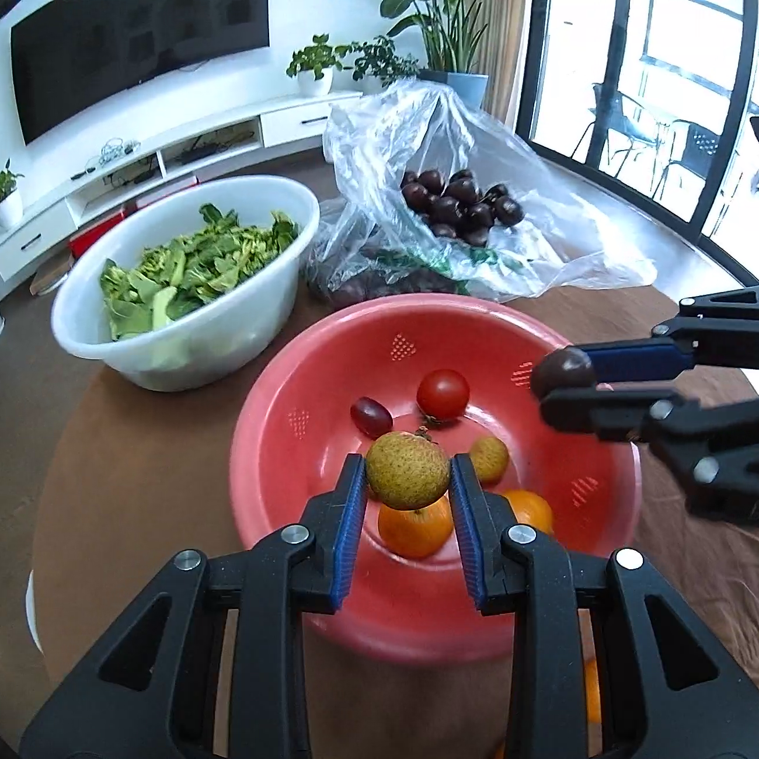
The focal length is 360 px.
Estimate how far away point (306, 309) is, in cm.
28.6
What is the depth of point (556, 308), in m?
0.304
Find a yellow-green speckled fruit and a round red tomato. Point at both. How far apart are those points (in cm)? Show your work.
Yellow-green speckled fruit: pixel (406, 470), depth ≈ 10.8 cm
Round red tomato: pixel (442, 391), depth ≈ 21.1 cm
Offset across the image ≈ 2.8 cm
Depth offset = 21.1 − 10.8 = 10.3 cm
Straight-line distance = √(offset across the image² + depth offset²) = √(2.8² + 10.3²) = 10.7 cm
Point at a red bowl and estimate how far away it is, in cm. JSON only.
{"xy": [403, 609], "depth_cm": 13.1}
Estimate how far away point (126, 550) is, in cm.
15.5
